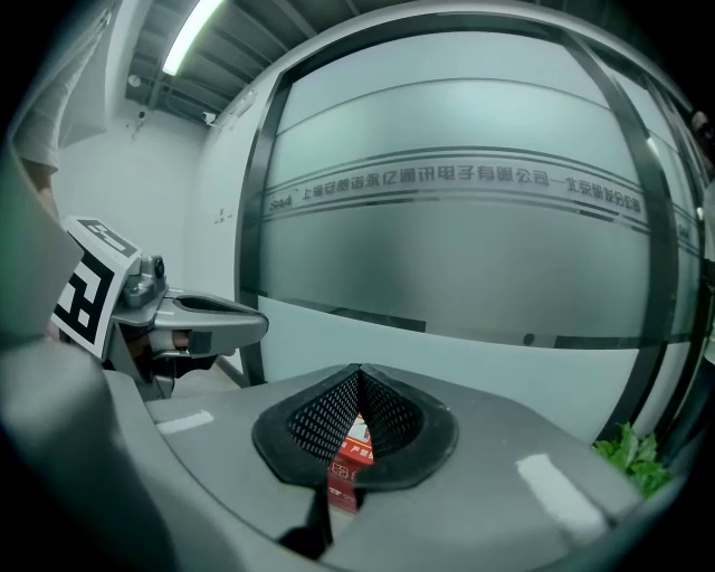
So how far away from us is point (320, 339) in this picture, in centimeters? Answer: roughly 73.3 cm
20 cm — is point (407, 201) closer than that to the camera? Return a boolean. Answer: false
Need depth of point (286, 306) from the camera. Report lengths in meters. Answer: roughly 0.821 m
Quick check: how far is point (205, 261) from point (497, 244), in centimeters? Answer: roughly 205.1 cm
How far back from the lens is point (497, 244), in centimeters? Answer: roughly 41.8 cm
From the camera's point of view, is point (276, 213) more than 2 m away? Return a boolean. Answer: false
